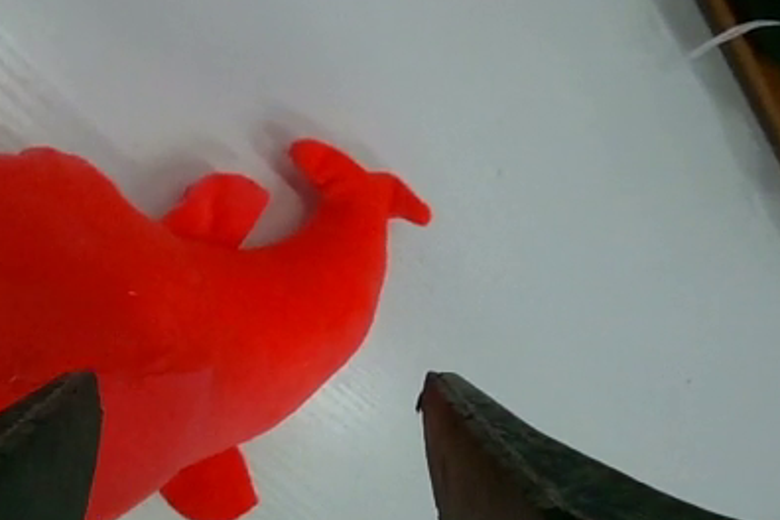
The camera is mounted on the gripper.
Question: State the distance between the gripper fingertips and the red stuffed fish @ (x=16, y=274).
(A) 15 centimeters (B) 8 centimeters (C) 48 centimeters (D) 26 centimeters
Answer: (B) 8 centimeters

